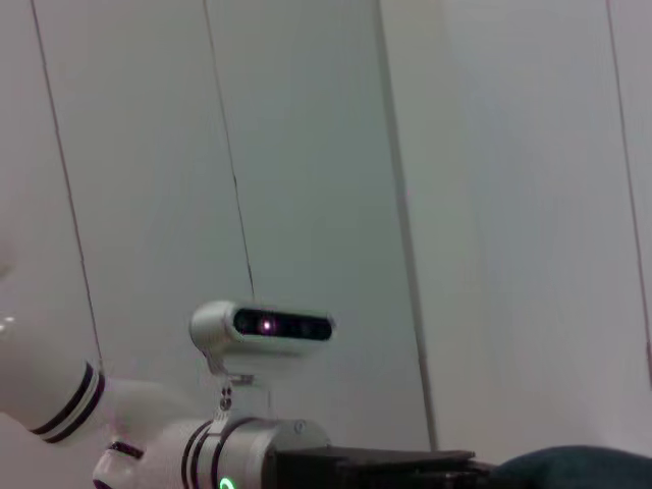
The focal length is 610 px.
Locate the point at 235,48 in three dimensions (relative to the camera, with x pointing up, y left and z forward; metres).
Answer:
(0.379, 0.185, 1.186)

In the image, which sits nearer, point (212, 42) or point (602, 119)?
point (602, 119)

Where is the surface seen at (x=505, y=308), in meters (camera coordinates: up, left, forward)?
(-0.084, -0.234, 0.836)

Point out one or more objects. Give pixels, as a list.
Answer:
- bag (581, 468)

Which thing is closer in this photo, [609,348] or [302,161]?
[609,348]

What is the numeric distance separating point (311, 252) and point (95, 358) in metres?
0.513

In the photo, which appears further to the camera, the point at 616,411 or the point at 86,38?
the point at 86,38

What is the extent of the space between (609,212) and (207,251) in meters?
0.862

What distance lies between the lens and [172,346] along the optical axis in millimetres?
1315

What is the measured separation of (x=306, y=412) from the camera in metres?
1.350

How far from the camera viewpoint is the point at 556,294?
69.9 centimetres

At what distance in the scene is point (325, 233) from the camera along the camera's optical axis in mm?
1264

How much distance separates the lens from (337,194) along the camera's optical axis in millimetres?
1247

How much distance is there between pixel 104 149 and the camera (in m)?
1.227

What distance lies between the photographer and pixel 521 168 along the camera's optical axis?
723 mm

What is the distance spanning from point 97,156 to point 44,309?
0.343 meters

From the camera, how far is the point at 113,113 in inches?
47.72

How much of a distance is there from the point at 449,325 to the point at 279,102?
0.537m
